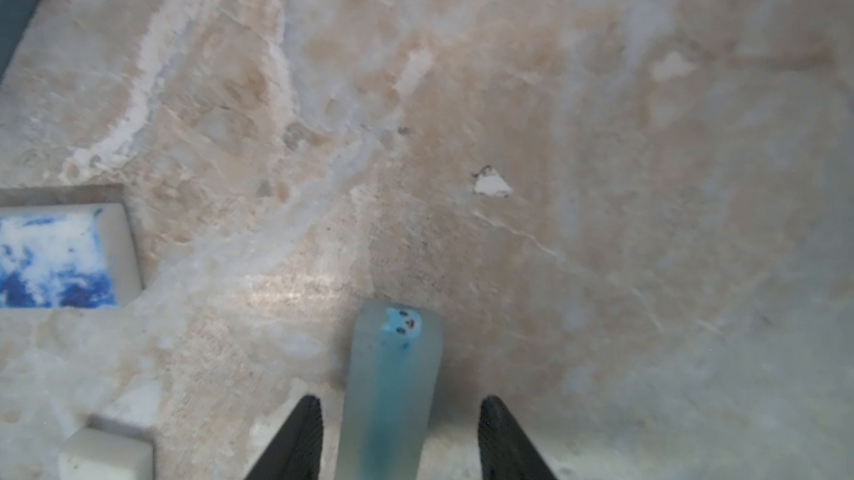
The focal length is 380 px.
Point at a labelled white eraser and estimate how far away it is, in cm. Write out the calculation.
Pixel: (35, 256)
Edge pixels: (40, 207), (44, 308)
Size in pixels = √((44 − 40)² + (308 − 207)²) = 101 px
True size ≈ 2.6 cm
Depth = focal length × true size / size in pixels = 380 × 2.6 / 101 = 9.8 cm
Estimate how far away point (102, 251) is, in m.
0.092
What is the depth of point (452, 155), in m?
0.088
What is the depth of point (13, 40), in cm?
9.0
